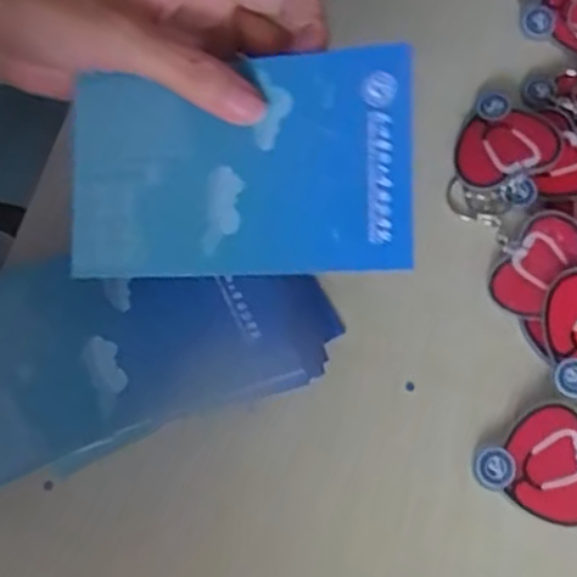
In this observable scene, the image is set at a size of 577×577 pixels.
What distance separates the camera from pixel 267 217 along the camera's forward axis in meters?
0.294

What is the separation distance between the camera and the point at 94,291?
0.342 metres

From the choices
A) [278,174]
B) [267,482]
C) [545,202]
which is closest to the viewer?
[278,174]

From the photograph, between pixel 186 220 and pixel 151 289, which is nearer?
pixel 186 220

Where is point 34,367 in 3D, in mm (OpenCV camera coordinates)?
(-102, 32, 332)

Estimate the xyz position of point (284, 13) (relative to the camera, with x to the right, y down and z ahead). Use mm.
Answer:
(-2, -104, 306)

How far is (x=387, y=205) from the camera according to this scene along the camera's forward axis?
0.920 feet

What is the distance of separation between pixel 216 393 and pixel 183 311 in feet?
0.124

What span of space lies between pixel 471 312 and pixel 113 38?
0.641 feet

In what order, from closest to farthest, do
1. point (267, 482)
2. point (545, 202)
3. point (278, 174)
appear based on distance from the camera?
point (278, 174) → point (267, 482) → point (545, 202)

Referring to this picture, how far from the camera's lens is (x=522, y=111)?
1.303 ft

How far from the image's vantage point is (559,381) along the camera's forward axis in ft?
1.152

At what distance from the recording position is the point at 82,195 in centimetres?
32.2

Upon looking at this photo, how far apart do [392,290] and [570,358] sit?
8.4cm

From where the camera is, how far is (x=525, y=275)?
1.213ft

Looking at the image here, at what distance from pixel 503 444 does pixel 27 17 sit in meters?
0.254

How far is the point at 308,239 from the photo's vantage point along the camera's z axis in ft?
0.946

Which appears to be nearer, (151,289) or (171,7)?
(171,7)

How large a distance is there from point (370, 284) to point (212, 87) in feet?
0.419

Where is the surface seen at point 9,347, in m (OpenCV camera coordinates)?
(-0.113, 0.024, 0.334)

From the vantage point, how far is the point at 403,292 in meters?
0.372

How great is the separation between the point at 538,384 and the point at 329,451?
99 mm

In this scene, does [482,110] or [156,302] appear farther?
[482,110]
